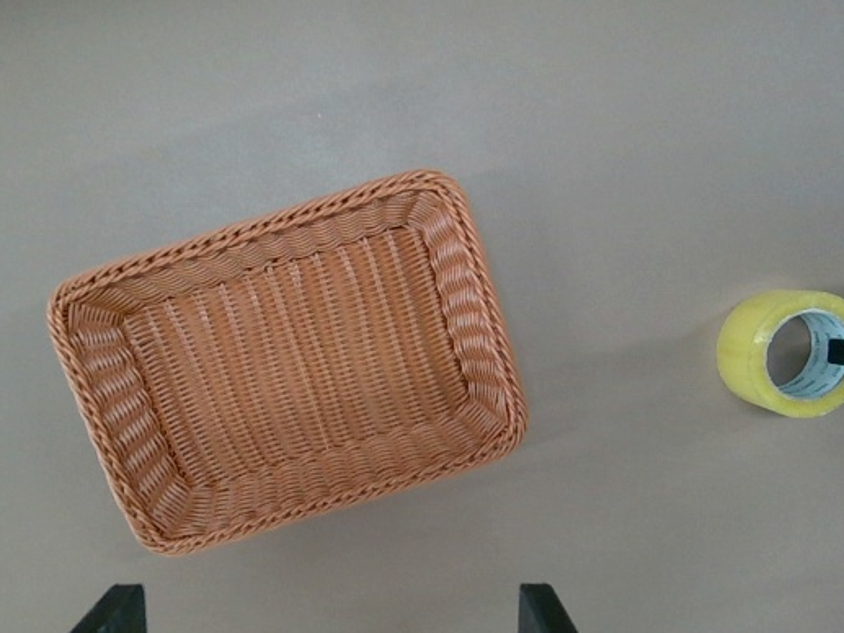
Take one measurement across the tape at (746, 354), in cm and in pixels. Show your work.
Actual span ≈ 10.8 cm
Edge pixels: (780, 413), (801, 291)
Span in pixels = √((801 − 780)² + (413 − 291)²) = 124 px
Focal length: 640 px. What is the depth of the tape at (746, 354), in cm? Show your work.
Depth = focal length × actual span / span in pixels = 640 × 10.8 / 124 = 55.7 cm
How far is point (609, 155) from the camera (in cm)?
55.0
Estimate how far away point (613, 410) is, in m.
0.586
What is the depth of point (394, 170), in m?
0.545
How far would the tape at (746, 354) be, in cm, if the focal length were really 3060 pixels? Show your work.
Depth = focal length × actual span / span in pixels = 3060 × 10.8 / 124 = 266.5 cm
